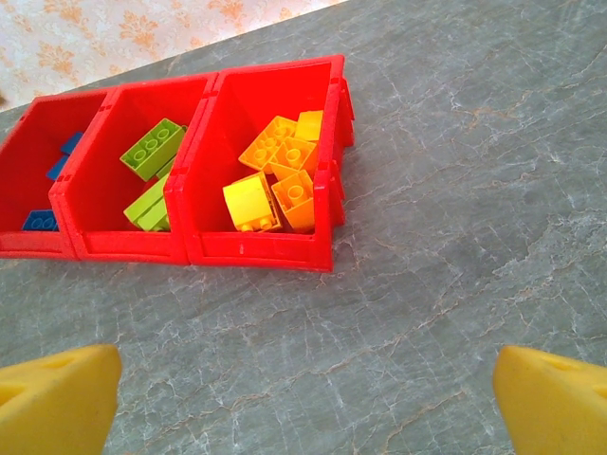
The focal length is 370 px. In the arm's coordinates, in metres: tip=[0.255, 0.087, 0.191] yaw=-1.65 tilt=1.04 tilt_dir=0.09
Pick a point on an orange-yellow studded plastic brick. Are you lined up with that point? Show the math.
Orange-yellow studded plastic brick: at (258, 155)
Going straight down, the gripper lands at: (388, 420)
Error right in the image ≈ -0.093 m
Error up in the image ≈ 0.224 m
Image right, in the arm's axes = (cos(yaw), sin(yaw)) = (cos(-1.65), sin(-1.65)) = (-0.079, -0.997)
Image up, in the arm's axes = (-sin(yaw), cos(yaw)) = (0.997, -0.079)
Move = error right * image right + error up * image up = -0.093 * (-0.079, -0.997) + 0.224 * (0.997, -0.079) = (0.231, 0.075) m
Target = tip + move = (0.255, 0.087) + (0.231, 0.075) = (0.486, 0.162) m
Distance to move = sqrt(0.231^2 + 0.075^2) = 0.243 m
Lined up (within 0.02 m)? 0.243 >= 0.02, so no
